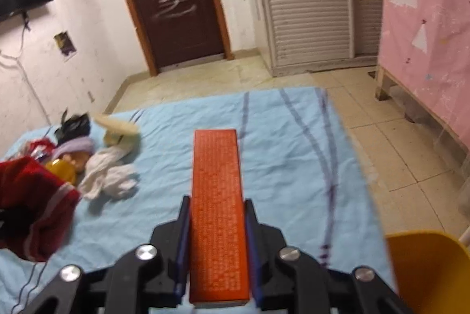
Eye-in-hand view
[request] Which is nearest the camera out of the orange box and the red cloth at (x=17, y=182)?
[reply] I'd say the orange box.
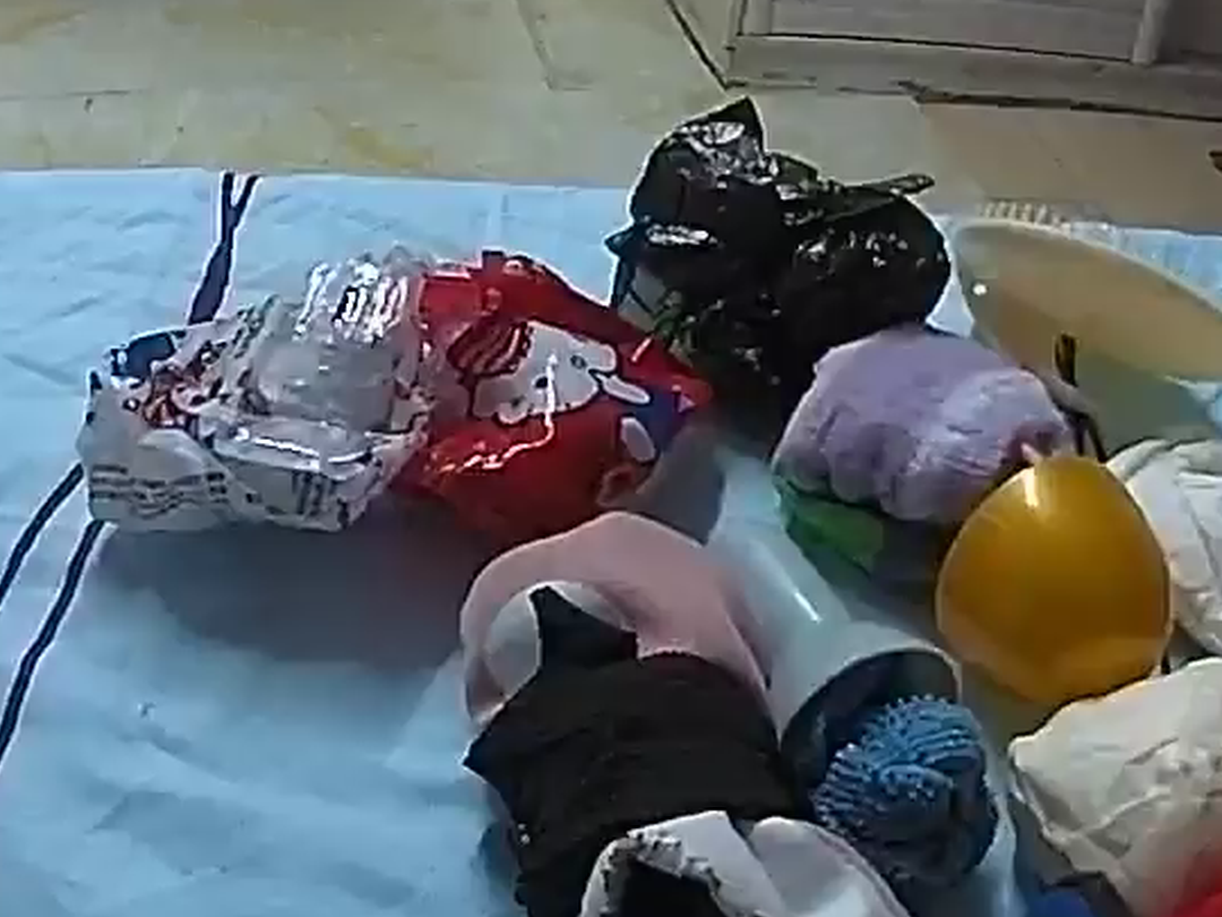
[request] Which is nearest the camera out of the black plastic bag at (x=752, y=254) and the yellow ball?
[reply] I'd say the yellow ball.
